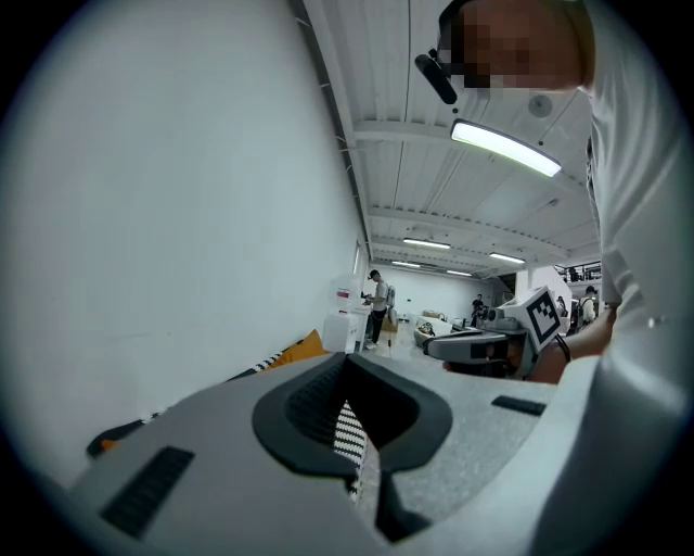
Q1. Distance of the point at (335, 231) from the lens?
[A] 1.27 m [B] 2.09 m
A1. [B] 2.09 m

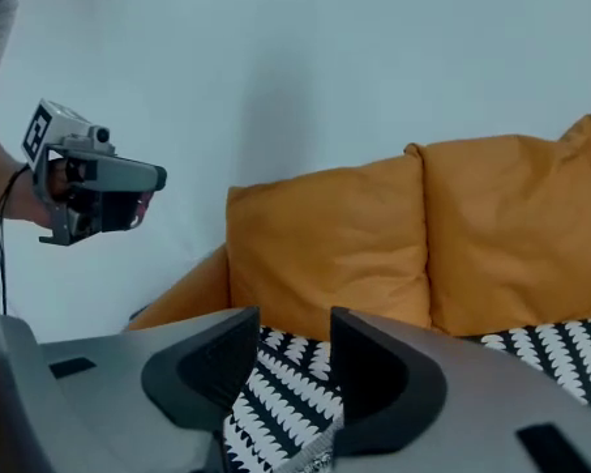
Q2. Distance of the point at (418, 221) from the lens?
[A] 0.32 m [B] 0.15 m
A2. [A] 0.32 m

